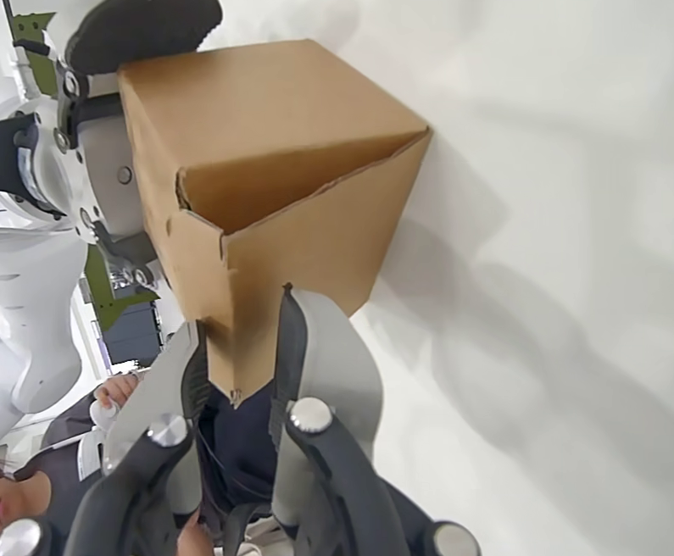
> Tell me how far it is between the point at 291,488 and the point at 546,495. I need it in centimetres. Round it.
9
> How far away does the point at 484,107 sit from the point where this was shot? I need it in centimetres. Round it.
12
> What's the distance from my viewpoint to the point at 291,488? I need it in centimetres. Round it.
8
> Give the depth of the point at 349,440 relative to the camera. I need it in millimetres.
78
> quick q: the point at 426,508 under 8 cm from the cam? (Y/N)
N
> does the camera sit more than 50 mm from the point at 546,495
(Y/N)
Y
